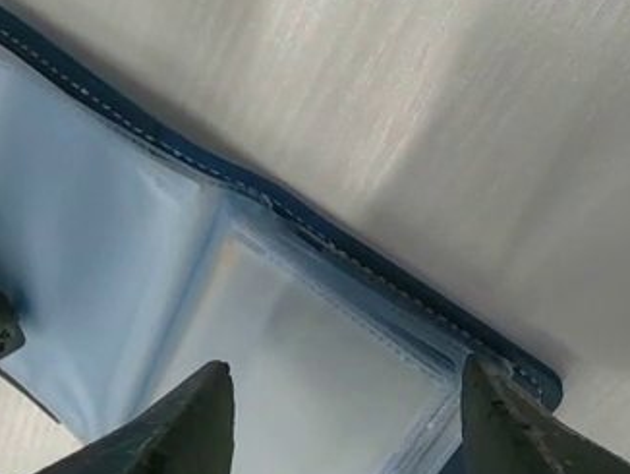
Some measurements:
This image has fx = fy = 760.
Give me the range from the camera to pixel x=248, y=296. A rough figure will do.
About 17 centimeters.
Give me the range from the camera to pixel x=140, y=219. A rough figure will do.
About 17 centimeters.
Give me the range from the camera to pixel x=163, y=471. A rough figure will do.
About 9 centimeters.
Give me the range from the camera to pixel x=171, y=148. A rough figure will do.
About 17 centimeters.
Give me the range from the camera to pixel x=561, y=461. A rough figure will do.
About 9 centimeters.
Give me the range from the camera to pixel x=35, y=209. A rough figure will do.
About 19 centimeters.
